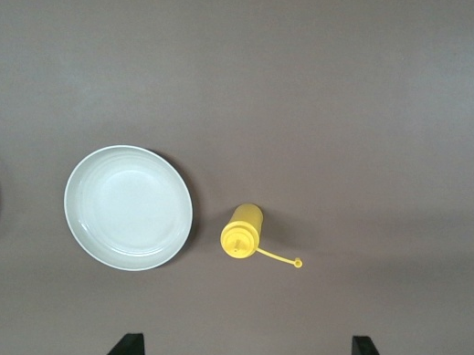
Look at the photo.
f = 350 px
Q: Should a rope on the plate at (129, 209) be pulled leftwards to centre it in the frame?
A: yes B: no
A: B
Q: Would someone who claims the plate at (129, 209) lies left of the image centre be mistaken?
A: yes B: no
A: B
